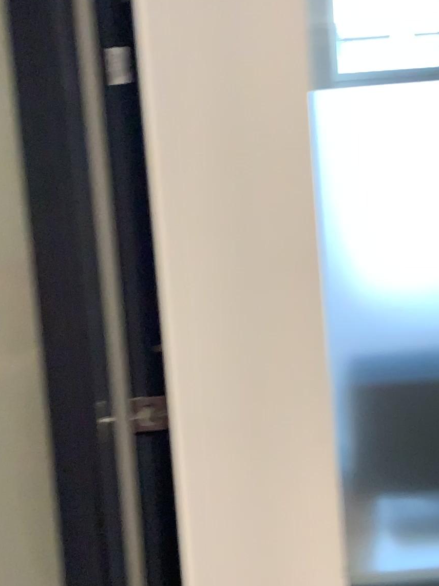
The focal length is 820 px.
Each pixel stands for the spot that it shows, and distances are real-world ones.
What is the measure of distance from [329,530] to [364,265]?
599mm

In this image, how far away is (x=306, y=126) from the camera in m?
1.61

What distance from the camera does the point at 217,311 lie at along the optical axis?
1234 millimetres

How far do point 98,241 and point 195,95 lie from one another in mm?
258

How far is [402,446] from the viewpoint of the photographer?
1.67 meters

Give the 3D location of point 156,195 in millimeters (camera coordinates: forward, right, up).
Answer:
(1222, -93, 143)

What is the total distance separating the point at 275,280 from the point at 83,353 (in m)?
0.30

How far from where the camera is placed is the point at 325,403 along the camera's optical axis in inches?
49.2

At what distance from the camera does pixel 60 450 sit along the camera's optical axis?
1.14 m

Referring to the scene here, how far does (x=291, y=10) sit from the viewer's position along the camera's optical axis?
1225mm

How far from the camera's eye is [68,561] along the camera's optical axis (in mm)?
1142

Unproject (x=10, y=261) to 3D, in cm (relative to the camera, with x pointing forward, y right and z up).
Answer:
(123, -31, 5)

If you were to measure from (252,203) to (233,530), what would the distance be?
500 millimetres

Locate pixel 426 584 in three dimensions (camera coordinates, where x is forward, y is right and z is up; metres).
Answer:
(1.70, 0.44, -0.62)

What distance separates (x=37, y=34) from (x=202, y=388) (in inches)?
21.5

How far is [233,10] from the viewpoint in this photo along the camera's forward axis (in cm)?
122

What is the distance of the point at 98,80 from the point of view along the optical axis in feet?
4.01
